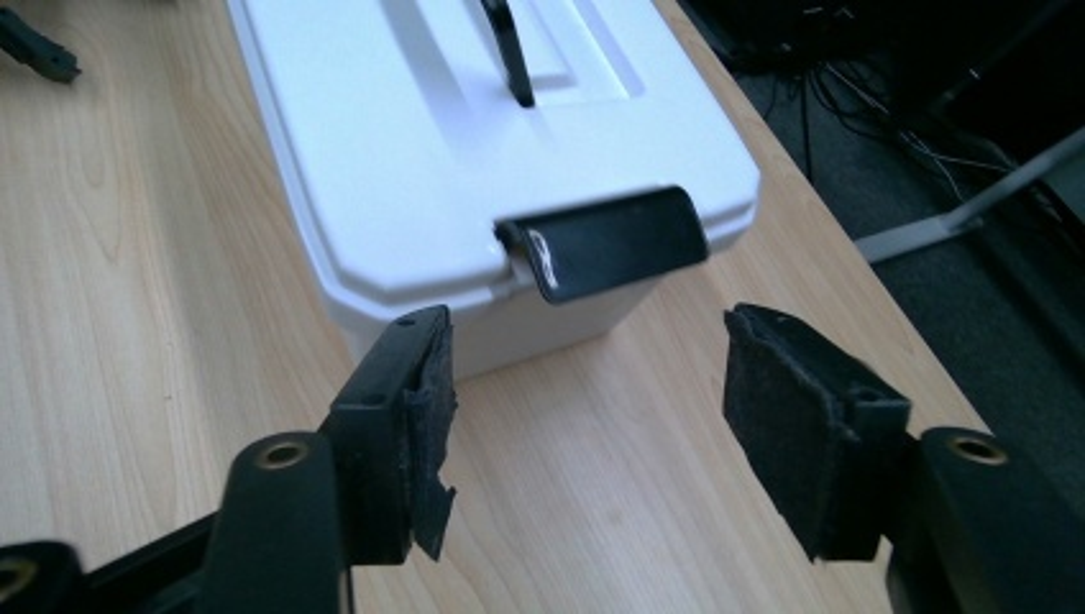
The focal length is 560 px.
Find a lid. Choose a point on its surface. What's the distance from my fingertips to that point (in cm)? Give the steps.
Where the fingertips would meet: at (585, 349), depth: about 11.2 cm
Lid: at (420, 159), depth: about 18.3 cm
Ahead = object depth - fingertip depth = 18.3 - 11.2 = 7.1 cm
Right of the fingertips: about -4.8 cm
Down from the fingertips: about -5.7 cm
Distance = sqrt(ahead^2 + right^2 + down^2) = sqrt(7.1^2 + (-4.8)^2 + (-5.7)^2) = 10.3 cm
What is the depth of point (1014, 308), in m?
1.367
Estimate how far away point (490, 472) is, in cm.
28.7
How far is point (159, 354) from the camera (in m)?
0.272
